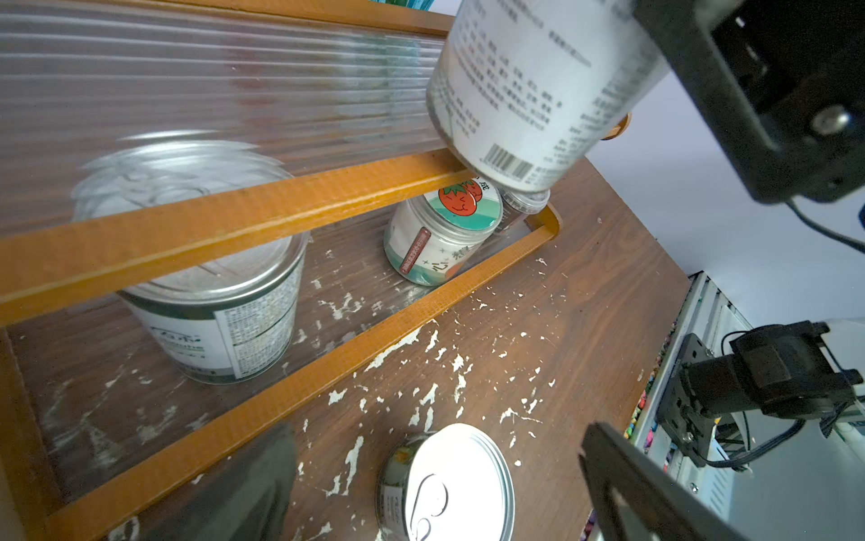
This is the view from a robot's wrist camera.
<question>Tell me the horizontal and vertical moves to align the end effector with the red-fruit lid at pixel <462, 202>.
Options: 2.0 centimetres left, 2.2 centimetres down | 2.0 centimetres right, 2.2 centimetres up | 2.0 centimetres right, 2.2 centimetres down | 2.0 centimetres left, 2.2 centimetres up</question>
<answer>2.0 centimetres right, 2.2 centimetres up</answer>
<question>I want to know how far the red-fruit lid at pixel <462, 202> is from the camera.
Options: 82.3 centimetres | 13.0 centimetres | 24.0 centimetres | 44.5 centimetres</question>
<answer>24.0 centimetres</answer>
